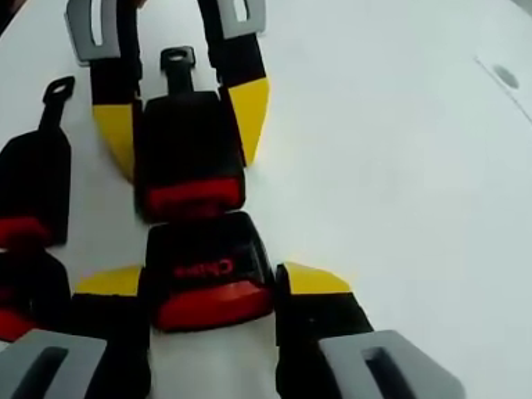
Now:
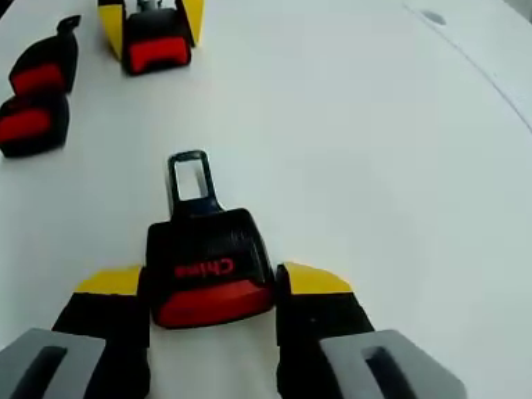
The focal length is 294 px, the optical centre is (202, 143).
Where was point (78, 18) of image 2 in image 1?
[72, 83]
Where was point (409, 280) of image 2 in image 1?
out of view
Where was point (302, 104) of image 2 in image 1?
[394, 273]
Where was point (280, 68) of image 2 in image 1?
[365, 204]
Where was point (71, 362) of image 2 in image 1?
on the gripper
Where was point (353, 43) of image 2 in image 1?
[441, 139]
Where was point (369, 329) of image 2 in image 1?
on the gripper
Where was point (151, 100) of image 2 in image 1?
hidden
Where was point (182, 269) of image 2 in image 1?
on the gripper
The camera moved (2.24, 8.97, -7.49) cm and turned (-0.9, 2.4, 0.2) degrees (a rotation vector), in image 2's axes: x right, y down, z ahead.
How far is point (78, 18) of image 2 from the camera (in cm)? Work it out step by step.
Same point in image 1: (72, 83)
Lens distortion: too large to triangulate
Depth ≈ 30.1 cm
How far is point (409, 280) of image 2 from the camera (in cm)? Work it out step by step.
Same point in image 1: out of view, so can't triangulate
Depth ≈ 11.1 cm
